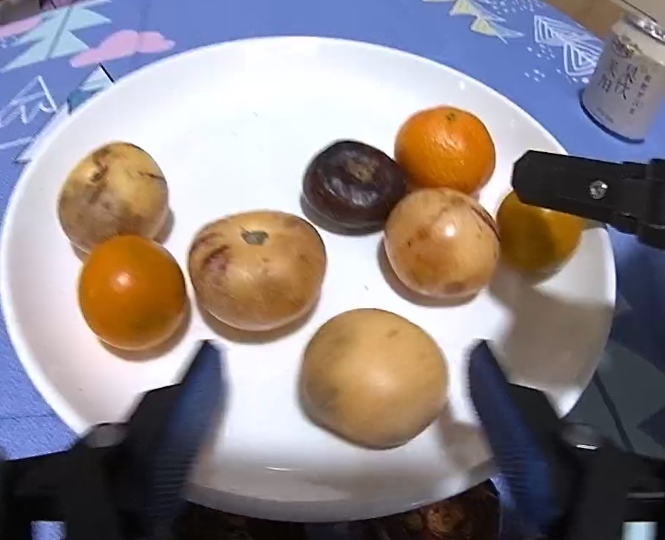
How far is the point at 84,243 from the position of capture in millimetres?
151

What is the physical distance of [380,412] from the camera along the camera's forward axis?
0.378 ft

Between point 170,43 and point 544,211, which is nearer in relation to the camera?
point 544,211

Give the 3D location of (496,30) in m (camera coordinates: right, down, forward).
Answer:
(0.162, -0.234, 0.373)

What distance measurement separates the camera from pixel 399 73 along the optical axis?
0.246 m

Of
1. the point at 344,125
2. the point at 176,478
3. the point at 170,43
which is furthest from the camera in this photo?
the point at 170,43

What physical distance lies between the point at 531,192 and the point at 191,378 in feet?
0.371

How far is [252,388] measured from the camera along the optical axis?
0.146 m

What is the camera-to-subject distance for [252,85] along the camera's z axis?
0.797ft

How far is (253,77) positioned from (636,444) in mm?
275

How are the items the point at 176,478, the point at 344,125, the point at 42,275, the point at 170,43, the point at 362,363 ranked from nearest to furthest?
the point at 176,478 → the point at 362,363 → the point at 42,275 → the point at 344,125 → the point at 170,43

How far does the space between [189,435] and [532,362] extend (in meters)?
0.118

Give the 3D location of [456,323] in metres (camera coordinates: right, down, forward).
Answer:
(0.048, 0.021, 0.168)

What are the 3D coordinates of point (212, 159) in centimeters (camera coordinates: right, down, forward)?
(-6.1, -5.5, 21.5)

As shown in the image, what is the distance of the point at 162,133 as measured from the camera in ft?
0.708

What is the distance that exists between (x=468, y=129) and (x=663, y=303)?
14.1 cm

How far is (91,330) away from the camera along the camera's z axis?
0.143 metres

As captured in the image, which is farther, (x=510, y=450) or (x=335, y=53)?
(x=335, y=53)

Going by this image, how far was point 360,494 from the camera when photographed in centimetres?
10.3

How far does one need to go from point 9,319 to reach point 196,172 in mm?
118

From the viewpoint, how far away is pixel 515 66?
0.332 m

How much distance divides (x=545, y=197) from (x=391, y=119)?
0.139 metres

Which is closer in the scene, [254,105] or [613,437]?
[613,437]
